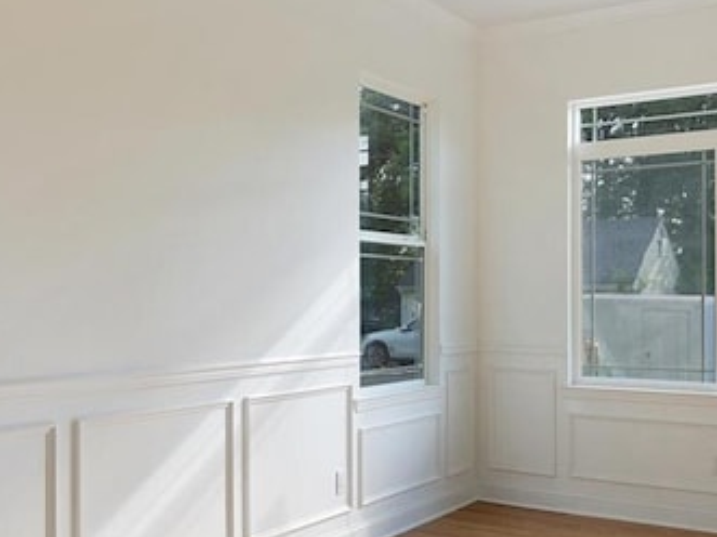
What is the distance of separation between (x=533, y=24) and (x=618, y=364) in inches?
79.9

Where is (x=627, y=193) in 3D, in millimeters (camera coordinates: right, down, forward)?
(1522, -421, 5142)

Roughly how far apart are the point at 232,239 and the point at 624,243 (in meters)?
2.49

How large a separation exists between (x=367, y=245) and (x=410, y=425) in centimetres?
102

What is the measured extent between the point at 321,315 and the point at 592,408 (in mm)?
1858

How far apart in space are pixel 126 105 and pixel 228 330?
0.97 metres

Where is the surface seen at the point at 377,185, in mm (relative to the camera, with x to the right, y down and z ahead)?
(103, -433, 4765)

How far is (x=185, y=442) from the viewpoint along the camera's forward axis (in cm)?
347

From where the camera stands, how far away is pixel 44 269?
2.95 meters

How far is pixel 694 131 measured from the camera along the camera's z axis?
4946 mm

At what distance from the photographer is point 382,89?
4.74 metres

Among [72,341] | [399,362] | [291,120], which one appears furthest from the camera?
[399,362]

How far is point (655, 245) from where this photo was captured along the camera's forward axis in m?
5.04

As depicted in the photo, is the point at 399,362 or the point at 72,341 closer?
the point at 72,341

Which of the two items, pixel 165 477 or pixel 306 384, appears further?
pixel 306 384

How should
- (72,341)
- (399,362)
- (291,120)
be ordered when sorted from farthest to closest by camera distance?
(399,362), (291,120), (72,341)

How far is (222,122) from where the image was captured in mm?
3686

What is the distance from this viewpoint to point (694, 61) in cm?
488

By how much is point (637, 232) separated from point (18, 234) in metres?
3.46

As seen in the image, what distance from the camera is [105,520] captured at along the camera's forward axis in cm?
314

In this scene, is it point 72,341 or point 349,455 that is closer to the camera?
point 72,341

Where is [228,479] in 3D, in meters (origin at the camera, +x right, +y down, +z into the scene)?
(-0.53, 0.86, 3.67)

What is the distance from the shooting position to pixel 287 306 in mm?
3998
